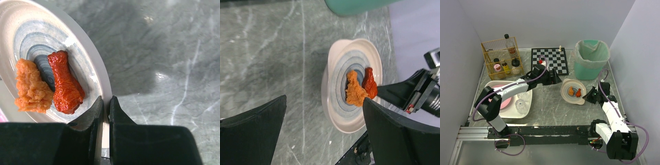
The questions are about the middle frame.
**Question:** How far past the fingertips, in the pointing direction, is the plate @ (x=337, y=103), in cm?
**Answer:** 5.1

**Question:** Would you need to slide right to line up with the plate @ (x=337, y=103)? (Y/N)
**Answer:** Y

